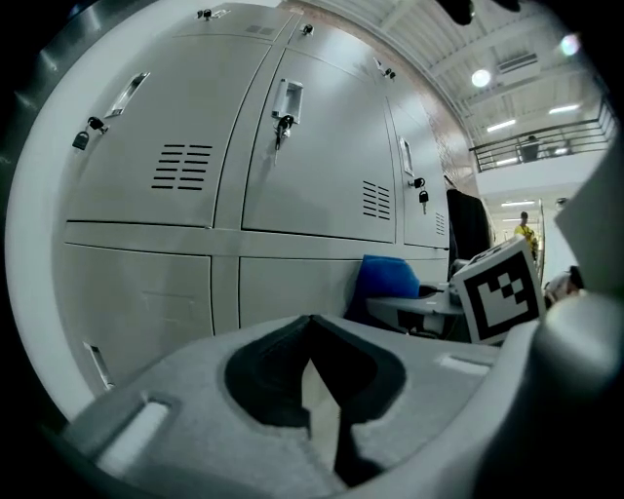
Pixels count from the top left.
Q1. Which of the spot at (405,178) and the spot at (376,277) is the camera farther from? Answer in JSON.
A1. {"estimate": "spot at (405,178)"}

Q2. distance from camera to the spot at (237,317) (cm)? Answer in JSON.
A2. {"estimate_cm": 15.5}

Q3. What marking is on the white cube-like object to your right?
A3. It has a black and white square marker pattern, like a fiducial tag.

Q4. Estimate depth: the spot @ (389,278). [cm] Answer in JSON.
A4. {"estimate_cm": 17.4}

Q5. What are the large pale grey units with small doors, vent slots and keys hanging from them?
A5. They are lockers.

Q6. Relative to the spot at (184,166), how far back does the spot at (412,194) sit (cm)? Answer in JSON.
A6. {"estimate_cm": 16.3}

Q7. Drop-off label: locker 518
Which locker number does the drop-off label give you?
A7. The label gives locker 518.

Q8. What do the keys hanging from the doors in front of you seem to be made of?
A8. Metal, with some dark plastic

